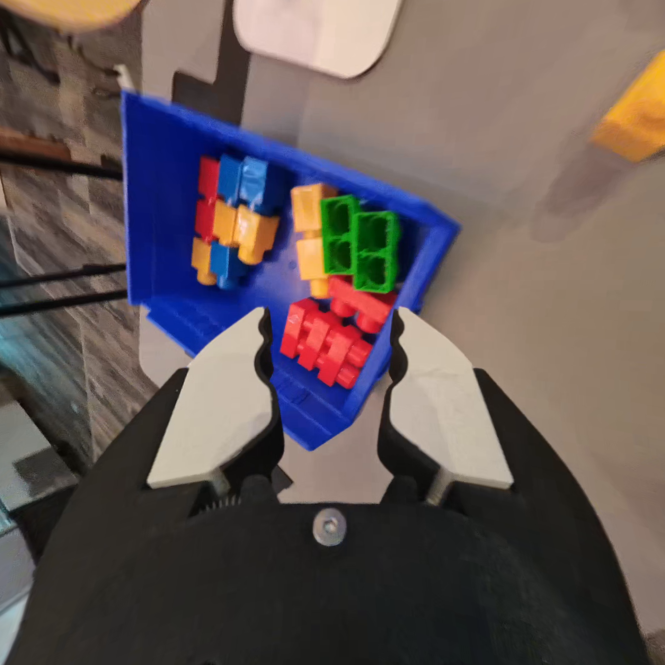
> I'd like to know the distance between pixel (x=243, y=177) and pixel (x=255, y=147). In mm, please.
77mm
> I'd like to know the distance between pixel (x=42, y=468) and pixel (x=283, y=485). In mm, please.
5350mm
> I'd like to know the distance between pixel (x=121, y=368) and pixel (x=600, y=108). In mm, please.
3076mm
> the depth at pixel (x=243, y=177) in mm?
281mm
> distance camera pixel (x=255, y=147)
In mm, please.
212mm
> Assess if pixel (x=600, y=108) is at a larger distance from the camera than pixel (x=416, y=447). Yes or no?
yes
